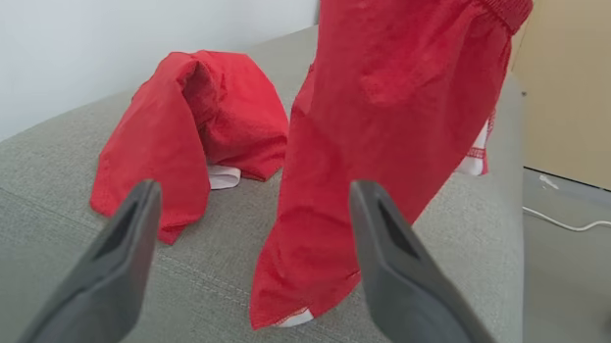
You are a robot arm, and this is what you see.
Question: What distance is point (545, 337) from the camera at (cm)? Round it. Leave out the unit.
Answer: 88

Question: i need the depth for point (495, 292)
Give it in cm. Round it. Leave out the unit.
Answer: 42

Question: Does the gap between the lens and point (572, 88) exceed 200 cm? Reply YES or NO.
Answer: NO

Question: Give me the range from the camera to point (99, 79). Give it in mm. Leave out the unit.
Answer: 741

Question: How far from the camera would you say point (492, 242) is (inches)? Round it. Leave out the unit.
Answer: 18

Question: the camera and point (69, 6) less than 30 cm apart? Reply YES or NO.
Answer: NO

